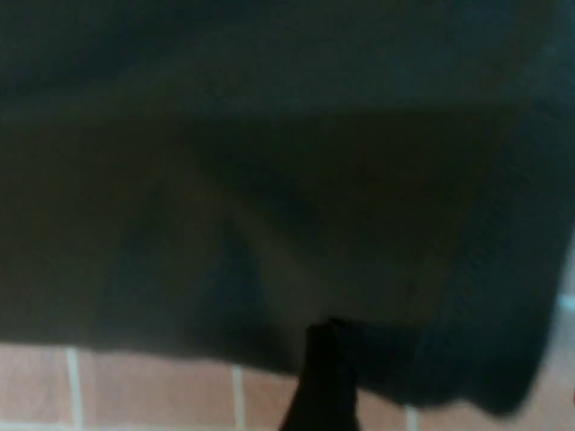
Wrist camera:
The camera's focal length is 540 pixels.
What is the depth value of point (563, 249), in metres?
0.134 m or so.

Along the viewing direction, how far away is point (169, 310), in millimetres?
Its depth is about 138 mm.

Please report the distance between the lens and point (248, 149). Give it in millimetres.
Somewhere near 127 mm.

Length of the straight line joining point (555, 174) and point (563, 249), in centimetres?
My estimate is 1.9 cm.

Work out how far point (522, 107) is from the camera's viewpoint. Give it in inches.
4.9 in or so.

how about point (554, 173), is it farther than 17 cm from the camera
No.

